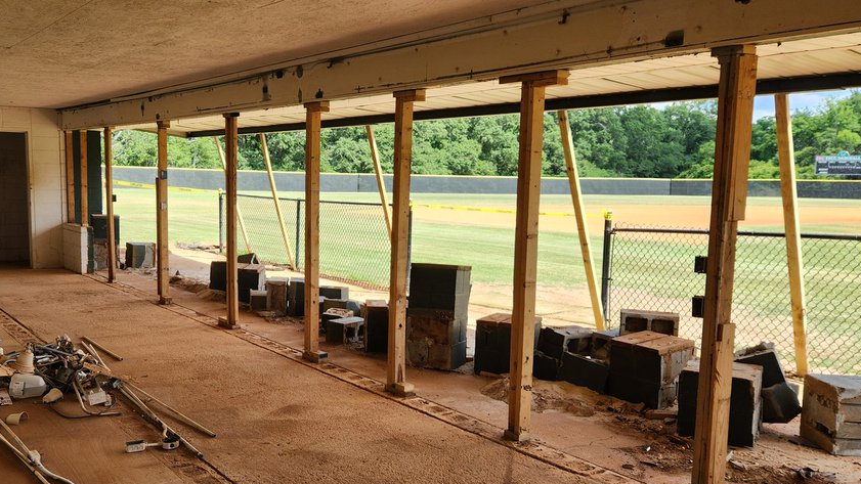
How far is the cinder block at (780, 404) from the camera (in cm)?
545.7
